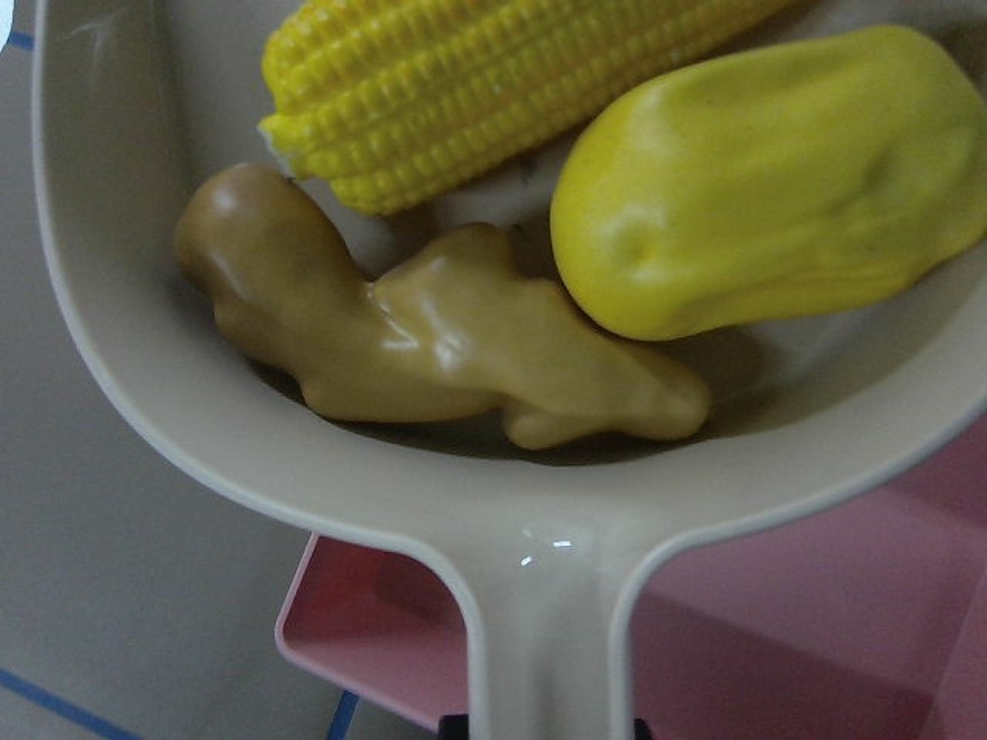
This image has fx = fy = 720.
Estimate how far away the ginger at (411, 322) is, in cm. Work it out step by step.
Actual size: about 12.9 cm
Edges: (178, 261), (710, 400)
Size in pixels = sqrt((710 - 178)^2 + (400 - 261)^2) = 550 px
Depth = focal length * actual size / size in pixels = 720 * 12.9 / 550 = 16.9 cm
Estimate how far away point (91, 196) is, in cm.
17.4
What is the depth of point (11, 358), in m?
0.476
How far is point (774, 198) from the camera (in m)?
0.130
